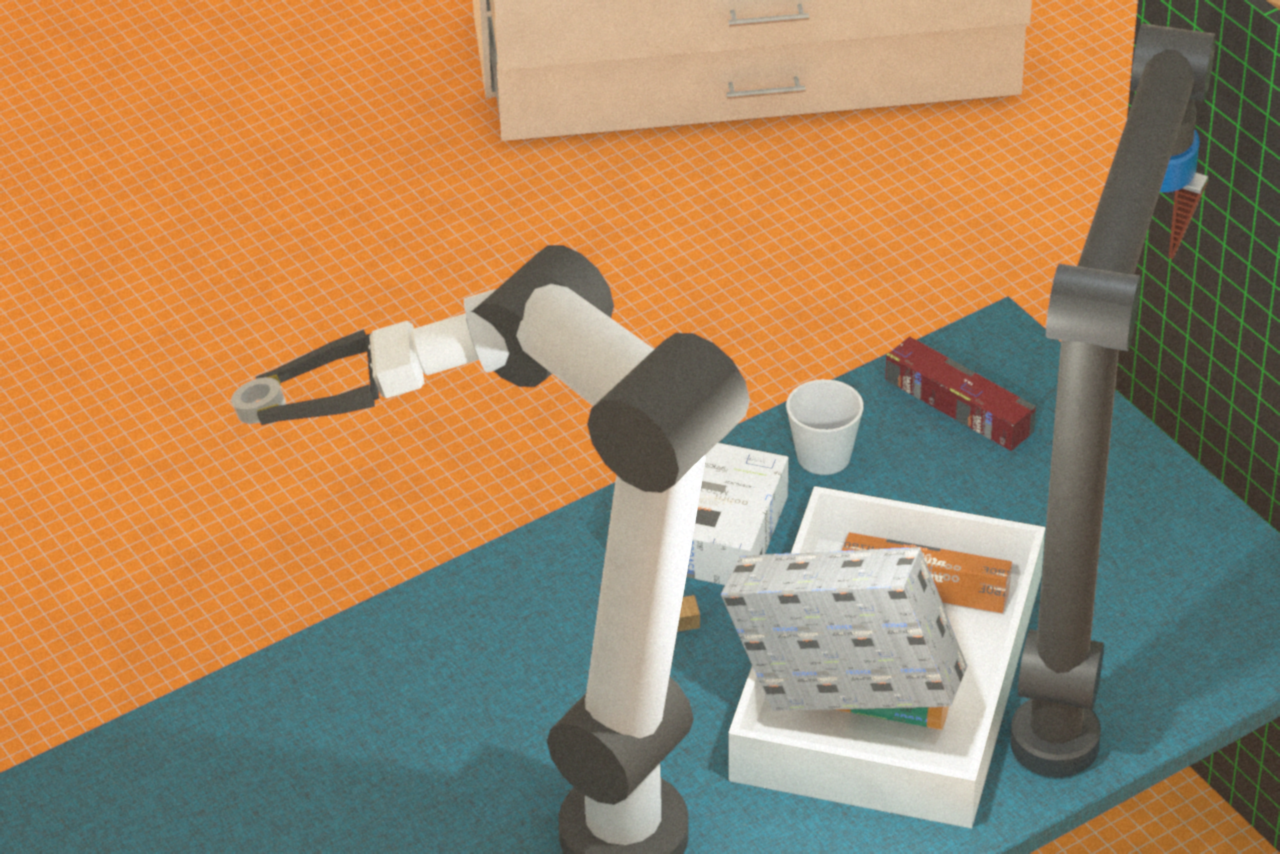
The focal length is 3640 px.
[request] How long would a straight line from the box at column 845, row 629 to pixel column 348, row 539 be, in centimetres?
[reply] 158 centimeters
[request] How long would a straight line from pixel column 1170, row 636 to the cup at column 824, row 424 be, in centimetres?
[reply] 49 centimeters
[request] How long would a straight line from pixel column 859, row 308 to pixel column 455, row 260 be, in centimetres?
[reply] 63 centimeters
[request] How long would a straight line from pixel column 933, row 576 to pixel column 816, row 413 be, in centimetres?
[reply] 30 centimeters
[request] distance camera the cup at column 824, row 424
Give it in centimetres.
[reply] 420 centimeters
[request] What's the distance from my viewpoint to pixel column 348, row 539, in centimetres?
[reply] 518 centimeters
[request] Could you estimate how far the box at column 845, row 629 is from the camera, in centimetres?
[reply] 373 centimeters
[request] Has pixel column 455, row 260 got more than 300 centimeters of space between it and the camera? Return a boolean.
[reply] true
